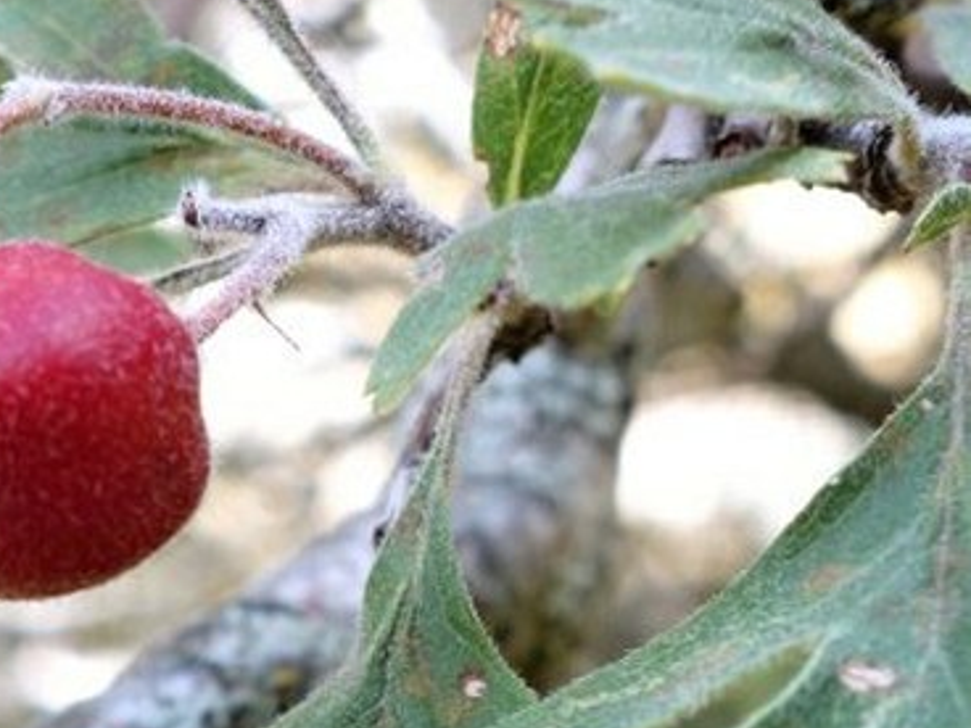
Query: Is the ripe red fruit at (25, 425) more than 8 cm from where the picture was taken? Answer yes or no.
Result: Yes.
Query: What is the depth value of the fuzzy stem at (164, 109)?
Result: 17.5 cm.
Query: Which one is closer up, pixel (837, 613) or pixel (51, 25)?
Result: Pixel (837, 613).
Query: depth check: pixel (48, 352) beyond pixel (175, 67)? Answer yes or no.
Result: No.
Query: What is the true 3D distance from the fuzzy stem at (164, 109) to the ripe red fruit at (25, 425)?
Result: 2.8 cm.
